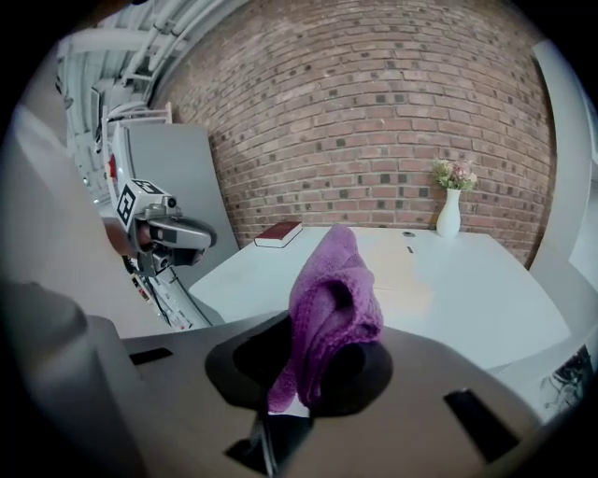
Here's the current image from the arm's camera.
[request] I need to know which of the spot at pixel column 312, row 151 and the purple cloth is farther from the camera.
[reply] Seen from the camera, of the spot at pixel column 312, row 151 and the purple cloth the further one is the spot at pixel column 312, row 151.
[request] Need depth of the spot at pixel column 300, row 263 from the camera. Round it.
[reply] Looking through the camera, the spot at pixel column 300, row 263 is about 49 cm away.
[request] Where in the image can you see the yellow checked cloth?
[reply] I can't see the yellow checked cloth here.
[request] Range to the spot at pixel column 315, row 152? Round it.
[reply] Looking through the camera, the spot at pixel column 315, row 152 is about 62 cm away.
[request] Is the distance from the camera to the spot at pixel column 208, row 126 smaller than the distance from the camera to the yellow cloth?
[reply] There isn't a yellow cloth in this view.
